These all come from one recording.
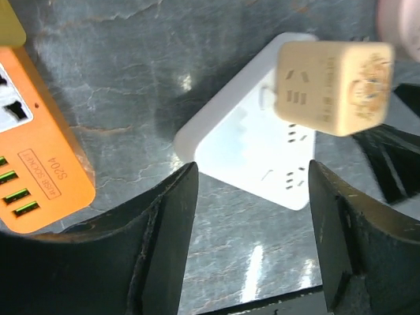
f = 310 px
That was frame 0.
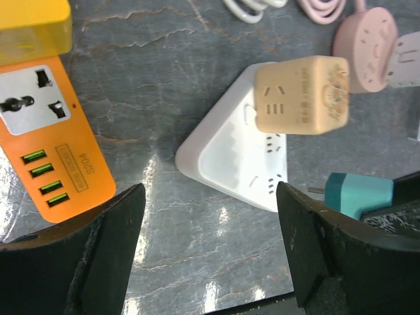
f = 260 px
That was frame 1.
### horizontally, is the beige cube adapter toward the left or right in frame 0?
right

